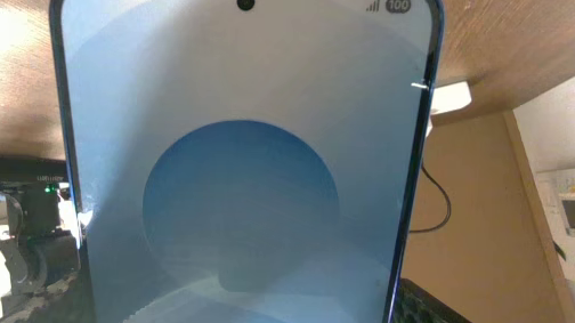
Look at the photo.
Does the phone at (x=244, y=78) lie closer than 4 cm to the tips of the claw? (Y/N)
N.
